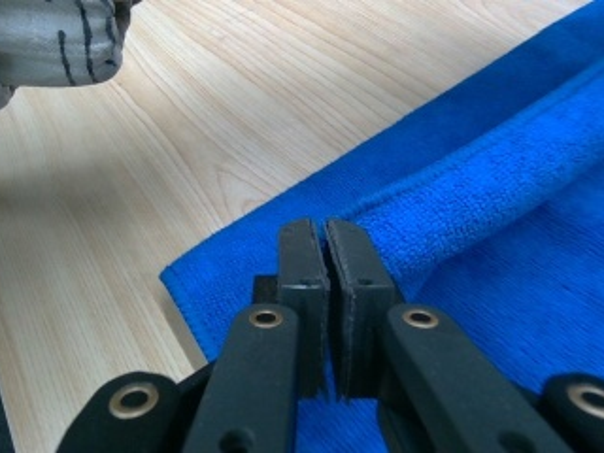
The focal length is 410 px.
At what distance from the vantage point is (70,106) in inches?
10.35

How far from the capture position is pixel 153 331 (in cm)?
16.6

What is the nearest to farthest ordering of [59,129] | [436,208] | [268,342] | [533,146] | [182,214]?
[268,342] → [436,208] → [533,146] → [182,214] → [59,129]

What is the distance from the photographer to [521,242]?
0.584 feet

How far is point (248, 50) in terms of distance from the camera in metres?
0.286

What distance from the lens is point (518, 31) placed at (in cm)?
27.6

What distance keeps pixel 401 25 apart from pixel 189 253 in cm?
22.4

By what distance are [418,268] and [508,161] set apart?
0.057 meters

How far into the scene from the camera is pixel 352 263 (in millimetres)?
86

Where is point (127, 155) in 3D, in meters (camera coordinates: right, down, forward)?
(-0.101, -0.041, 0.230)

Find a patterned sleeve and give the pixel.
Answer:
(25, 36)

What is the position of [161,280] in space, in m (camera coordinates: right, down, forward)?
(-0.061, 0.023, 0.173)

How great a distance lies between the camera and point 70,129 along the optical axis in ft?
0.816

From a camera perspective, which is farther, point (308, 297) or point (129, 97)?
point (129, 97)

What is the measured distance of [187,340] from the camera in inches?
6.43

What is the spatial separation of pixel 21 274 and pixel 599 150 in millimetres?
256

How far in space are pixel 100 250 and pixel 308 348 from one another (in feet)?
0.494

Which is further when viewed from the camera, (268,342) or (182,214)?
(182,214)
